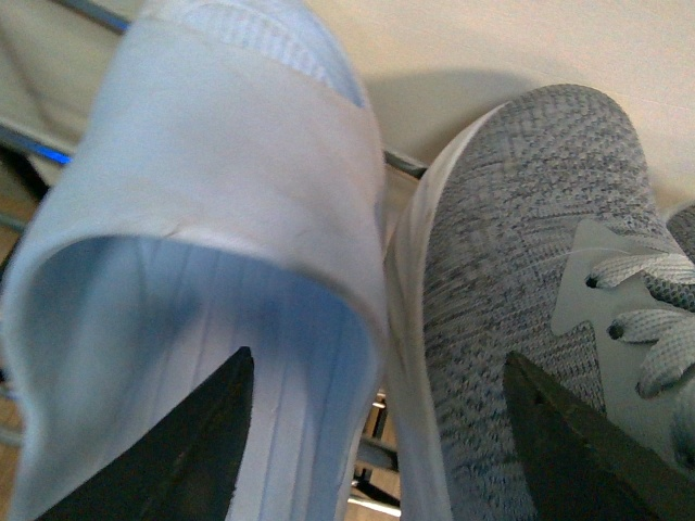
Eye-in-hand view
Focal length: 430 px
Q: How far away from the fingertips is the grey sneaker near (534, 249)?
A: 56mm
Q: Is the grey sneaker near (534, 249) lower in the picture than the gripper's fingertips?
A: no
